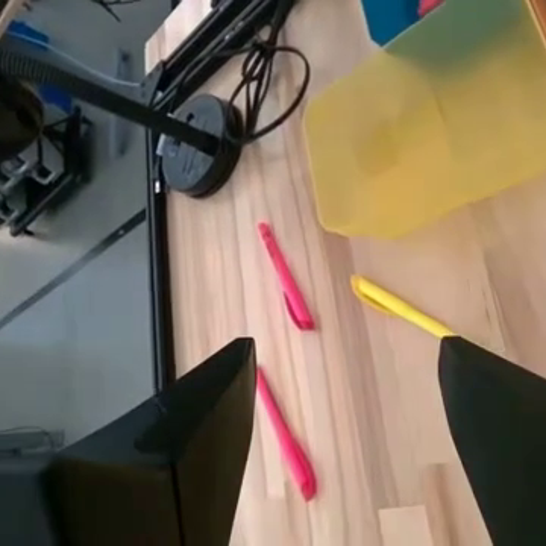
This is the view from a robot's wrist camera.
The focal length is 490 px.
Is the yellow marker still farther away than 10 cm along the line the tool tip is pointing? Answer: Yes
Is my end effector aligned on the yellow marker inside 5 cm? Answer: No
